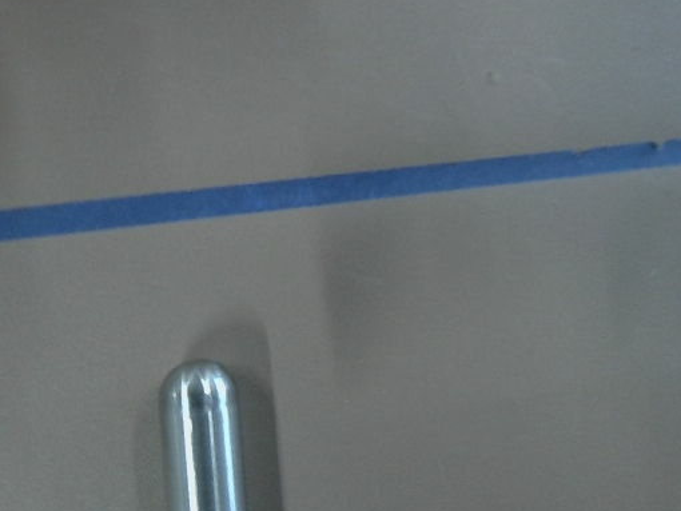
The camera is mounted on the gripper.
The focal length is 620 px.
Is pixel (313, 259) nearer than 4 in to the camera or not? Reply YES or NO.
NO.

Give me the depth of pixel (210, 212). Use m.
0.205 m.

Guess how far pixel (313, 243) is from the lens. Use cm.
21.0 cm.

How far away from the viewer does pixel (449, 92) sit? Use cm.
21.5 cm.

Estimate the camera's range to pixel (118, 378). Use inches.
8.0 in.

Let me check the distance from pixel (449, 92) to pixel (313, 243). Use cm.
7.1 cm.

